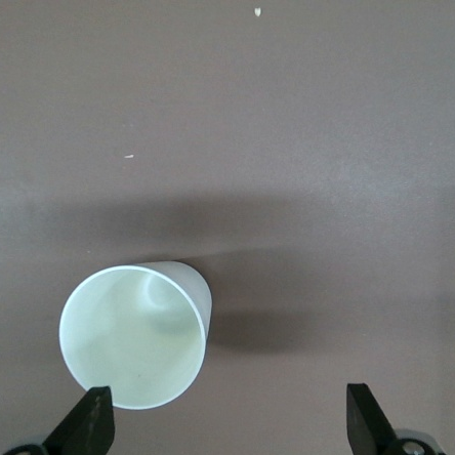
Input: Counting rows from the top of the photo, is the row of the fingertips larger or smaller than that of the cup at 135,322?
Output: larger
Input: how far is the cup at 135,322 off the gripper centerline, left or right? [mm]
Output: left 67 millimetres
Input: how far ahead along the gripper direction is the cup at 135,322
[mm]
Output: 97 millimetres
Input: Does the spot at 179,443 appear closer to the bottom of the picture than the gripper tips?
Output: yes
